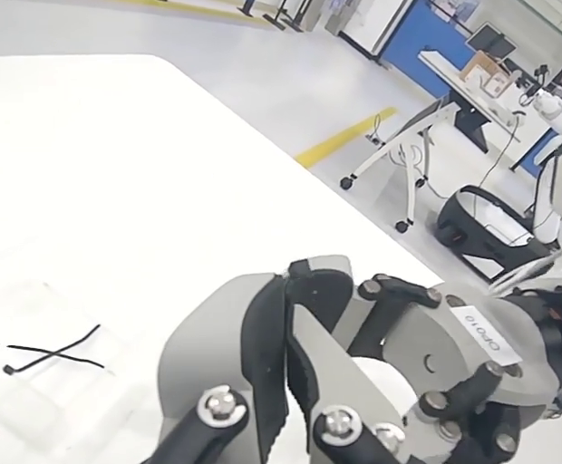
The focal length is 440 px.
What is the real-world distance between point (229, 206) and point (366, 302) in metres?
0.323

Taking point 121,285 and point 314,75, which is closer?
point 121,285

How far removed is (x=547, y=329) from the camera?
0.667 feet

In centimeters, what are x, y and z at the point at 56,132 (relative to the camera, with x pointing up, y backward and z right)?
(9.6, -43.3, -21.7)

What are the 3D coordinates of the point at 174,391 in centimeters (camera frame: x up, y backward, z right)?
(-3.6, -9.2, -2.4)

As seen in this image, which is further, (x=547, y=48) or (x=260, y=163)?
(x=547, y=48)

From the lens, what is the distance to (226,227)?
46.4cm

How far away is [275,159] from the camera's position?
2.150ft

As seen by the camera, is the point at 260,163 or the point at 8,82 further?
the point at 260,163

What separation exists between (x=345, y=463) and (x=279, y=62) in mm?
4185

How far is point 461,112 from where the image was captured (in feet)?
7.703

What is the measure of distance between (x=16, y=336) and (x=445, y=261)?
2531 mm

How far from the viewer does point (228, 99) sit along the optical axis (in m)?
2.807

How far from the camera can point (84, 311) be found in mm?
295

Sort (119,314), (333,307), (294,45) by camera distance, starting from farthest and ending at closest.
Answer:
(294,45)
(119,314)
(333,307)

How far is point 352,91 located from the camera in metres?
4.502

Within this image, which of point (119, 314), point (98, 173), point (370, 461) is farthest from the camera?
point (98, 173)

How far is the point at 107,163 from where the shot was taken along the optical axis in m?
0.438

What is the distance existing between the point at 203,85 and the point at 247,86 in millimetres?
455

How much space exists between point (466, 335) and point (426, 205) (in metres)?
3.051

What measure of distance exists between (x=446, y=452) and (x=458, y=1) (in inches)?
250.68

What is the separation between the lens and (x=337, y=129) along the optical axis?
3441 millimetres

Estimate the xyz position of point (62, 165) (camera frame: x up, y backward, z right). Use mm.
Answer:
(60, -402, -198)
